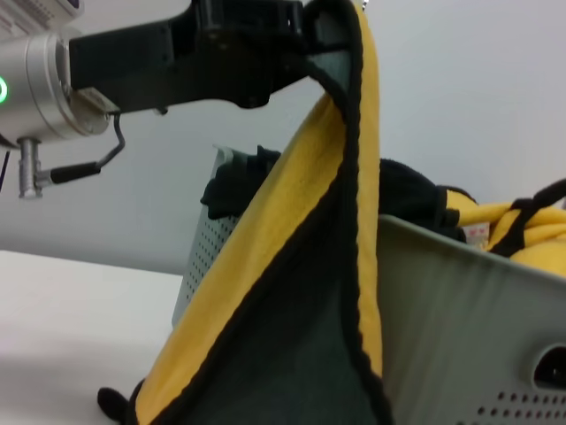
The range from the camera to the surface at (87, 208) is 69.5 cm.
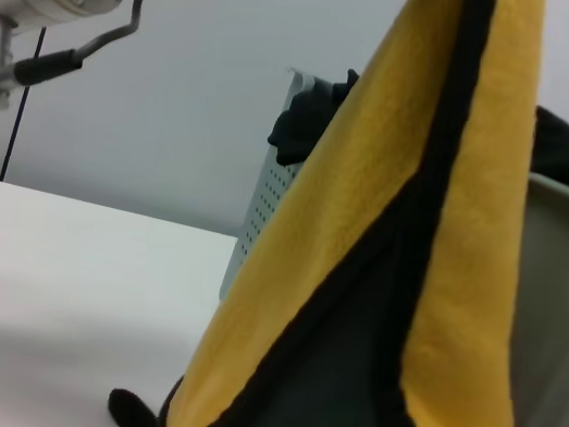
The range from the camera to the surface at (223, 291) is 52.6 cm.
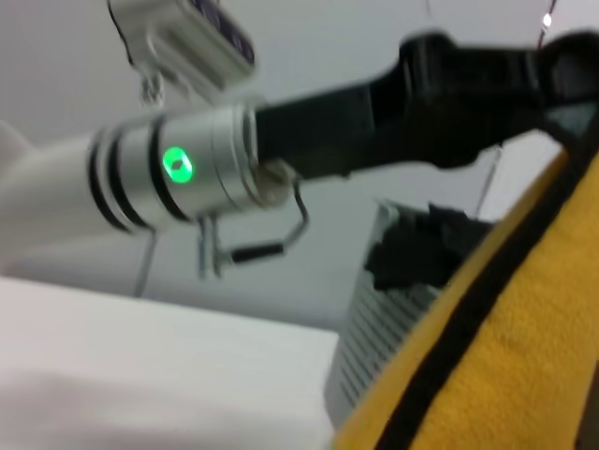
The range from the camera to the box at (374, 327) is 45.2 cm.
